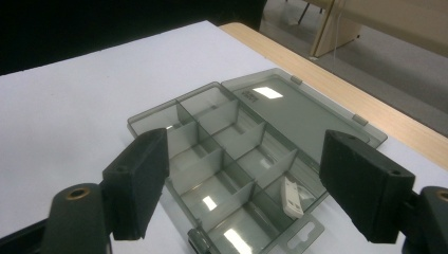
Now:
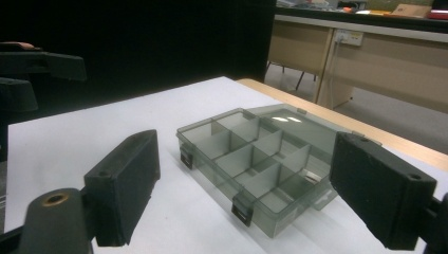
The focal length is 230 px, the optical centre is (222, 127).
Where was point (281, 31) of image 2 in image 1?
out of view
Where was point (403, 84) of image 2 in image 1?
[421, 25]
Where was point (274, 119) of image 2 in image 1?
[259, 92]
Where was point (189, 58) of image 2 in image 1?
out of view
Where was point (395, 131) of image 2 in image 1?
[398, 77]
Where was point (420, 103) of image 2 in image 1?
[434, 49]
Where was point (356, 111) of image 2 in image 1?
[360, 52]
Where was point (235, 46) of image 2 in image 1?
out of view
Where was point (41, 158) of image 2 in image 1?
out of view
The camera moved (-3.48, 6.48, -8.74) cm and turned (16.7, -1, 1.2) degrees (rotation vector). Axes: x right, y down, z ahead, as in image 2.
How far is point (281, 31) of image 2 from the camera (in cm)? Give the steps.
Match in image 1: out of view, so can't triangulate
Estimated depth ≈ 188.8 cm
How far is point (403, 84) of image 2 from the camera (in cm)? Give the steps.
Match in image 1: (421, 25)
Lens distortion: small
With the camera's turn undone = (421, 25) rotated by (-16.7, 1, -1.2) degrees = (410, 93)
Shift in y = 93 - 84 = 9 px, too small to triangulate
Estimated depth ≈ 132.5 cm
